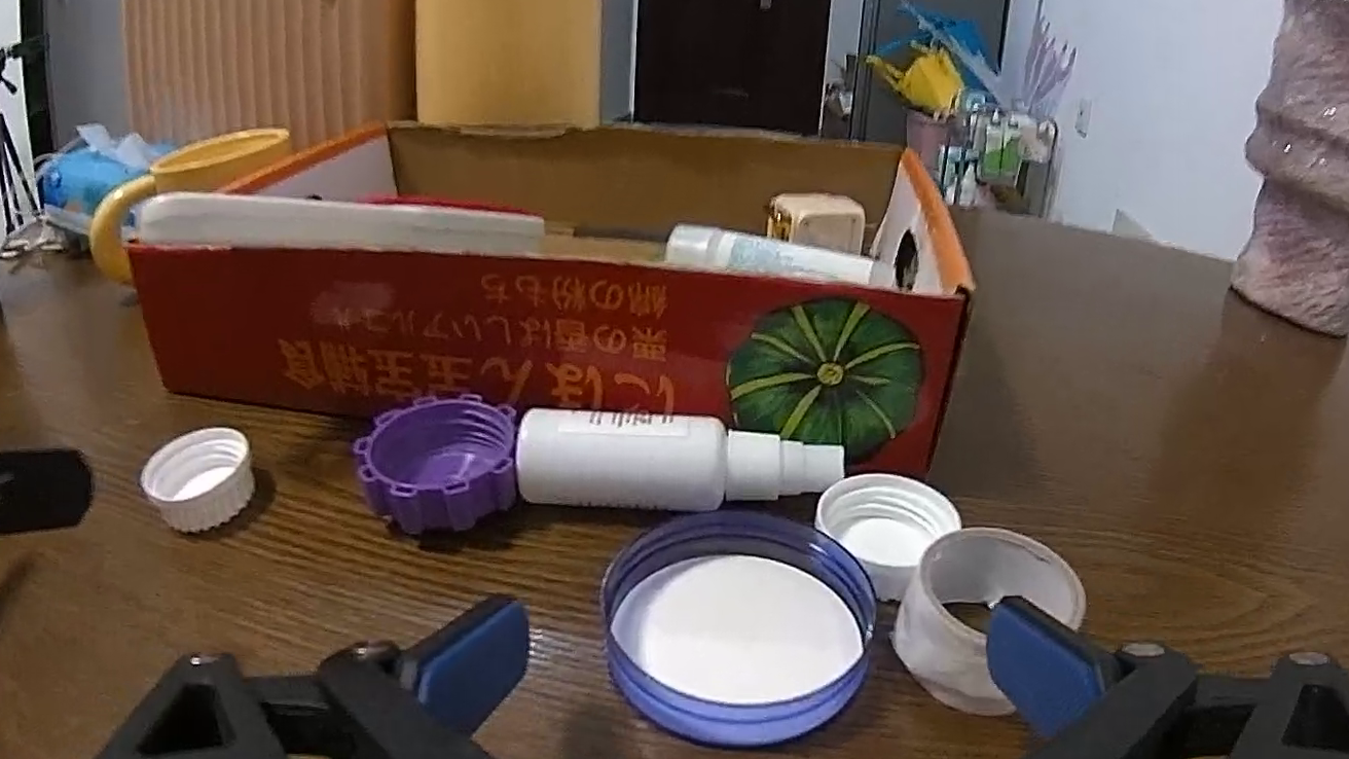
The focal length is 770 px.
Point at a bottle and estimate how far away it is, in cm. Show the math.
Position in the image: (665, 463)
Edge pixels: (516, 455), (843, 472)
Apparent size = √((843 − 516)² + (472 − 455)²) = 327 px
Physical size ≈ 9.6 cm
Depth = focal length × physical size / apparent size = 770 × 9.6 / 327 = 22.6 cm
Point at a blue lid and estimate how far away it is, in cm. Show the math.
Position in the image: (728, 649)
Edge pixels: (605, 621), (872, 637)
Apparent size = √((872 − 605)² + (637 − 621)²) = 267 px
Physical size ≈ 6.6 cm
Depth = focal length × physical size / apparent size = 770 × 6.6 / 267 = 19.0 cm
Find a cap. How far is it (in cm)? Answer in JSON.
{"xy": [196, 481], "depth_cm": 20.7}
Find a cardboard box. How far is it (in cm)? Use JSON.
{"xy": [591, 324], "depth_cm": 22.4}
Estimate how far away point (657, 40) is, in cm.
423.8
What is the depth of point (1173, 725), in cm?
7.5
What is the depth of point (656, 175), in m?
0.42
